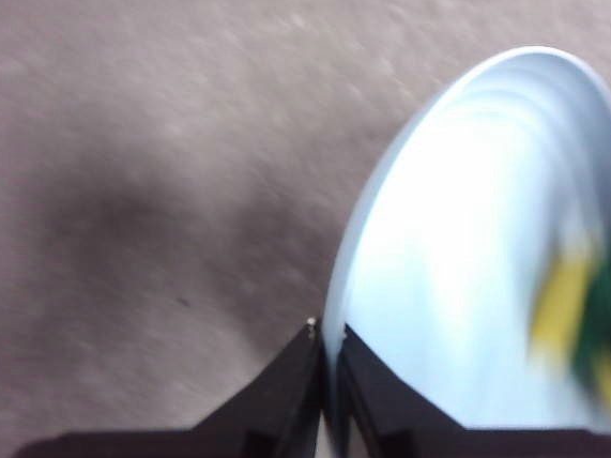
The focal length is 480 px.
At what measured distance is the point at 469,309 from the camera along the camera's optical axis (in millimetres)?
180

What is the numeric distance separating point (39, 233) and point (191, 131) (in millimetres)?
104

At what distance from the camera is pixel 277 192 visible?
1.006ft

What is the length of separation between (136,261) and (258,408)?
0.20 meters

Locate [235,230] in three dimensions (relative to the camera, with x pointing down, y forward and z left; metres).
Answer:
(0.001, 0.288, 0.041)

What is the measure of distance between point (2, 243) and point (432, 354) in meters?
0.22

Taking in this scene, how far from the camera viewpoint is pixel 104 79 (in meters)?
0.30

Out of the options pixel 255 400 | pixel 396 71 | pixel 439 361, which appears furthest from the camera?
pixel 396 71

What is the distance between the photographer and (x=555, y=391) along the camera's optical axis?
196mm

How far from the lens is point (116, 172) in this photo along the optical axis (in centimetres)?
28.2

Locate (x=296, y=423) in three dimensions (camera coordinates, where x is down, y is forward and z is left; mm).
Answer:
(35, 87, 2)

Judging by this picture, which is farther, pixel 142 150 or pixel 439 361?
pixel 142 150

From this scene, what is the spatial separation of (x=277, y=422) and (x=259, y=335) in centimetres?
19.3

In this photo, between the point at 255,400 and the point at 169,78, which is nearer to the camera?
the point at 255,400

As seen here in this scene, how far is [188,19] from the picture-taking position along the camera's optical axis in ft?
1.12

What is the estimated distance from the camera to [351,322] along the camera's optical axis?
0.14 m

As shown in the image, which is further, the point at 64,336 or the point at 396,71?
the point at 396,71

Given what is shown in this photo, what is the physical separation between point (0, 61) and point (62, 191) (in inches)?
3.64

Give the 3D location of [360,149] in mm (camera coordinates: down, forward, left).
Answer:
(-56, 340, -38)

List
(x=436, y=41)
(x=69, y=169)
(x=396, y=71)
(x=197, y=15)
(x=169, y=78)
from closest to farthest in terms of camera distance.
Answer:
1. (x=69, y=169)
2. (x=169, y=78)
3. (x=197, y=15)
4. (x=396, y=71)
5. (x=436, y=41)

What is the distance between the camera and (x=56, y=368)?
9.38 inches

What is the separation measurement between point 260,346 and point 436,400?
0.12m

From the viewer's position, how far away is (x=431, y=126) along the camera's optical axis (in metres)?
0.16
